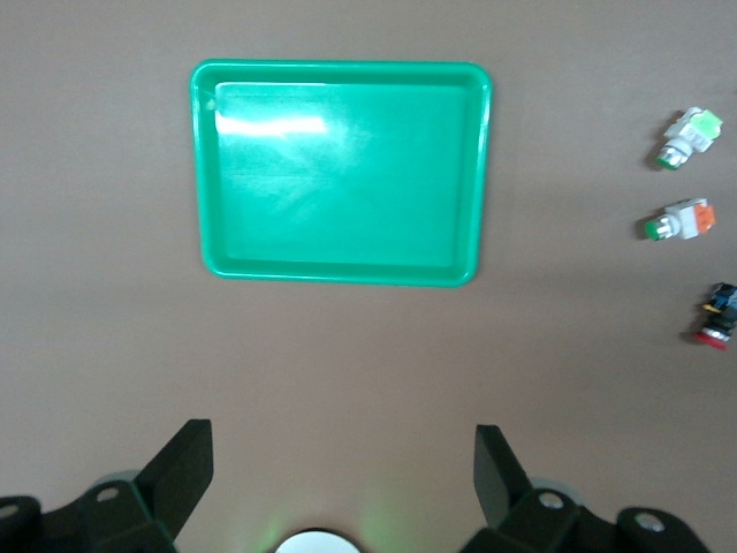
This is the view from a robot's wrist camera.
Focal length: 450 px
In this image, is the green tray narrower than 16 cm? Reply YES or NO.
NO
